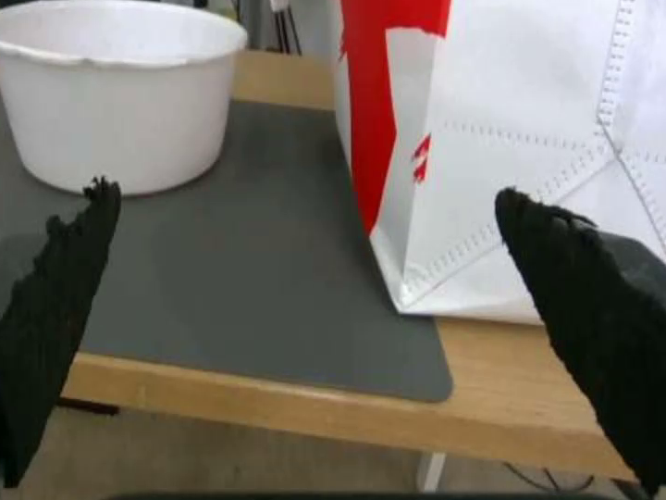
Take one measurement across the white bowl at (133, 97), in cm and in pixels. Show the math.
Physical size ≈ 18.2 cm
Edges: (0, 90), (228, 103)
Size in pixels = √((228 − 0)² + (103 − 90)²) = 228 px
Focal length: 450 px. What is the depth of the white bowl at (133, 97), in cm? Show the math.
Depth = focal length × physical size ÷ size in pixels = 450 × 18.2 ÷ 228 = 35.9 cm
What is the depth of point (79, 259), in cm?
9.7
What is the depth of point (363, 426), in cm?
25.5
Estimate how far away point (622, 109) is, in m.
0.239
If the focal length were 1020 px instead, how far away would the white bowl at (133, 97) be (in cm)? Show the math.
Depth = focal length × physical size ÷ size in pixels = 1020 × 18.2 ÷ 228 = 81.4 cm
